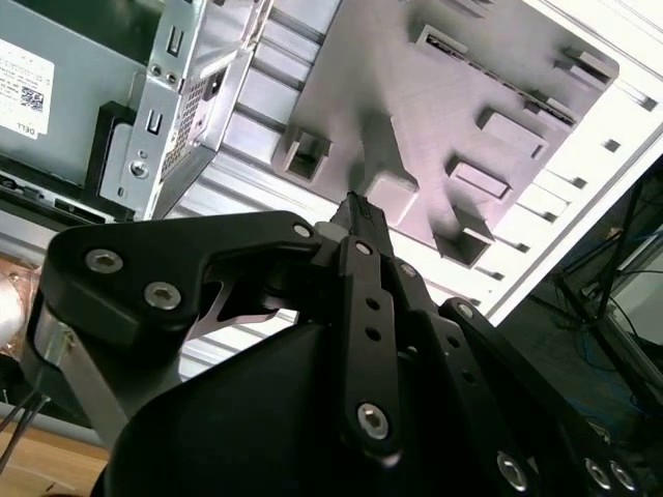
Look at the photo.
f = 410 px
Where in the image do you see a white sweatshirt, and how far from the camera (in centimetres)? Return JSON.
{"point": null, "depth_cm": null}
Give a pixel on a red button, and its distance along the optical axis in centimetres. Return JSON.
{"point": null, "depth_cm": null}
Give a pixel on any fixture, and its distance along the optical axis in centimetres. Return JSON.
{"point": [445, 104], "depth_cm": 33.5}
